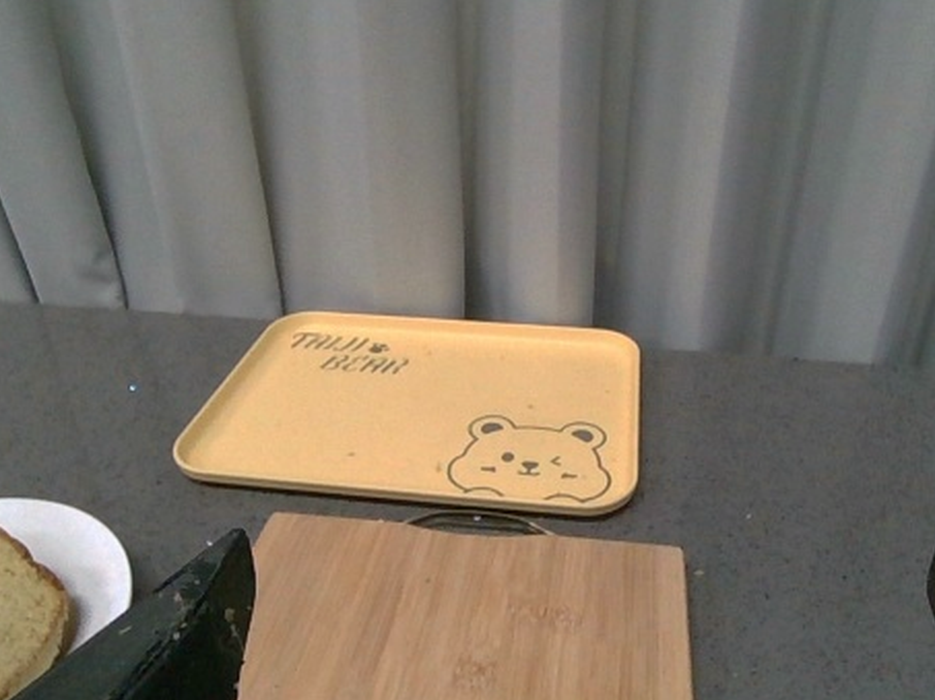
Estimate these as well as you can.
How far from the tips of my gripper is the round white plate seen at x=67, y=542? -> ~0.433 m
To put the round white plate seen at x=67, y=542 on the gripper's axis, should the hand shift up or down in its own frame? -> down
